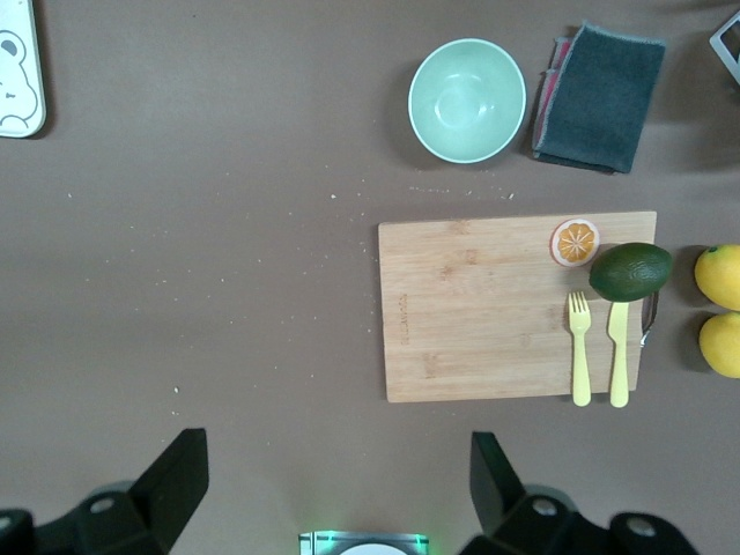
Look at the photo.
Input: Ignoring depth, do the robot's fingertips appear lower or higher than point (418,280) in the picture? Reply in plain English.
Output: In the picture, the robot's fingertips appear lower than point (418,280).
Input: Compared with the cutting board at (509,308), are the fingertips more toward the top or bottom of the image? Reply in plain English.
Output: The fingertips are nearer the bottom of the image than the cutting board at (509,308).
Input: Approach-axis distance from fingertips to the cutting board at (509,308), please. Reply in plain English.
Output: Along the gripper's pointing direction, the cutting board at (509,308) lies ahead of the fingertips by 15.3 inches.
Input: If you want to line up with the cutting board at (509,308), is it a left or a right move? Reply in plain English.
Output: To bring the tool in line with the cutting board at (509,308), nudge it right.
